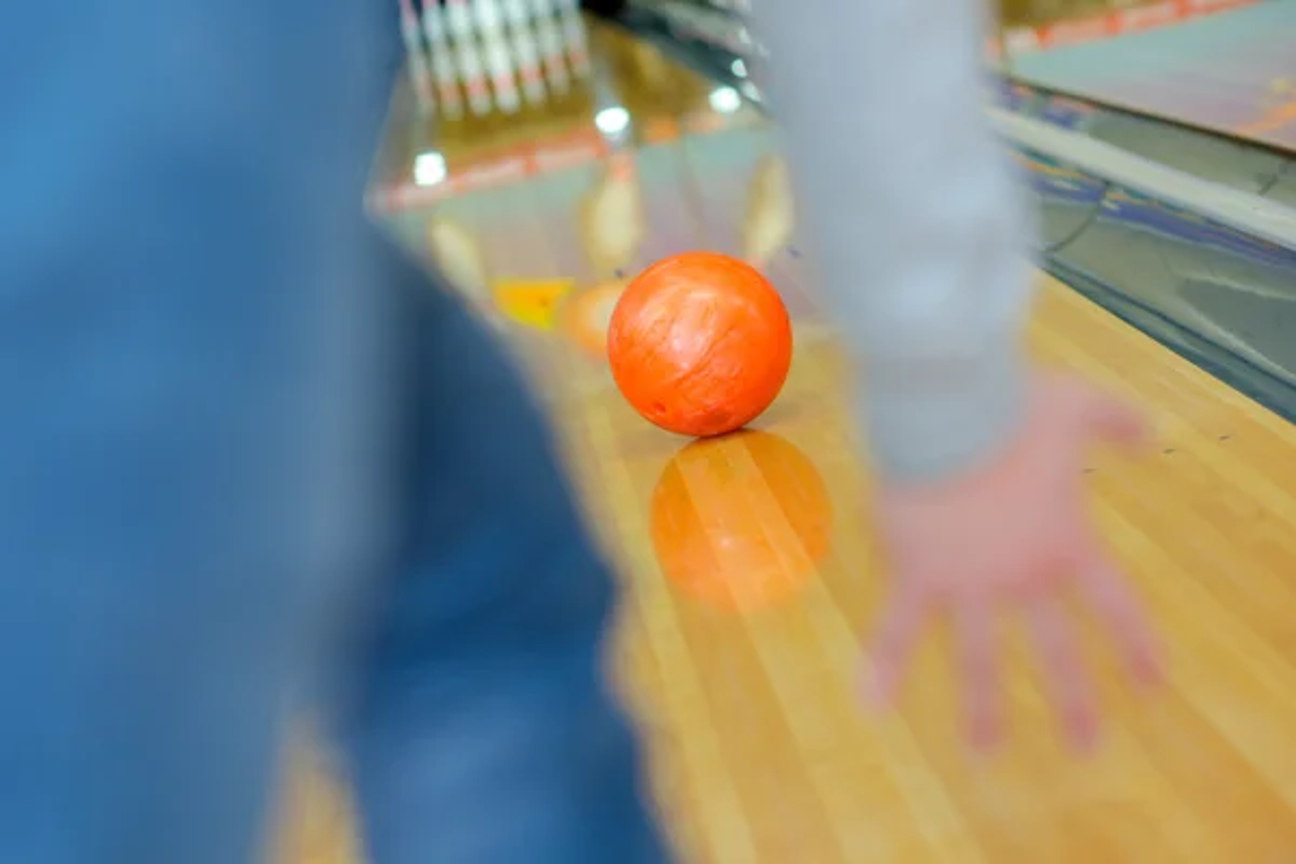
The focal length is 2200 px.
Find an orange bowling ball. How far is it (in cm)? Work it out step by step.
Pixel: (700, 344)
Endpoints: (608, 344), (791, 344)
Apparent size = 791 − 608 = 183 px
True size ≈ 21.6 cm
Distance = focal length × true size ÷ apparent size = 2200 × 21.6 ÷ 183 = 259.7 cm
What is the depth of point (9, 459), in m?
1.297
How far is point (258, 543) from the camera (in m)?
1.351
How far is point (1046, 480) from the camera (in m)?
1.495
